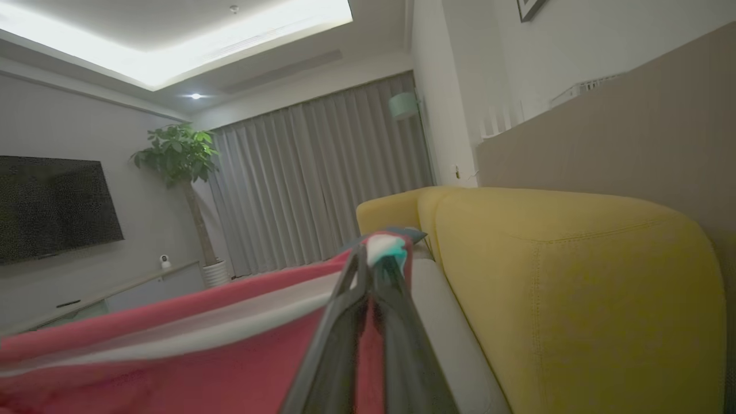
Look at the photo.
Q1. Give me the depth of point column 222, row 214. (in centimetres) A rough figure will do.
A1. Depth: 403 centimetres.

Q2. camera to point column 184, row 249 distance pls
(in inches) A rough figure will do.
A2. Around 130 inches.

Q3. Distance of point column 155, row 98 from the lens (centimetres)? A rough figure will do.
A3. 332 centimetres from the camera.

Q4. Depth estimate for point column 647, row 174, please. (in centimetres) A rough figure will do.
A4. 52 centimetres.

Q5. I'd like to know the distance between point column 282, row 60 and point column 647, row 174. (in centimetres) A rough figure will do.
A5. Best guess: 363 centimetres.

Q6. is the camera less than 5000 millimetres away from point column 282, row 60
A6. yes

